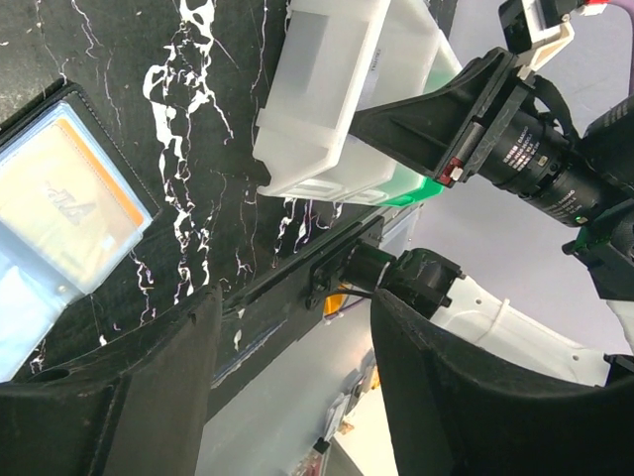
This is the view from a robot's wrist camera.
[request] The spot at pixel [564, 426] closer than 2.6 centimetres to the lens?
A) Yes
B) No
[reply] B
